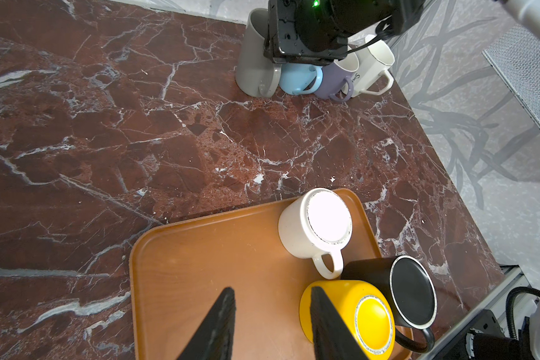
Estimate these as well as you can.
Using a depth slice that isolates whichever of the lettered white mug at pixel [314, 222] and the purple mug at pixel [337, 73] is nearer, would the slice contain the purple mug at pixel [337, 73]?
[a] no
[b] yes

[a] no

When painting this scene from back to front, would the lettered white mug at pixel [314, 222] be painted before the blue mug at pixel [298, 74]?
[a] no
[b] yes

[a] no

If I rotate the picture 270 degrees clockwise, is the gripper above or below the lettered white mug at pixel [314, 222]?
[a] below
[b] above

[a] below

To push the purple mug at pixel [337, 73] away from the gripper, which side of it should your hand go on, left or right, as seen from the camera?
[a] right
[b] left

[b] left

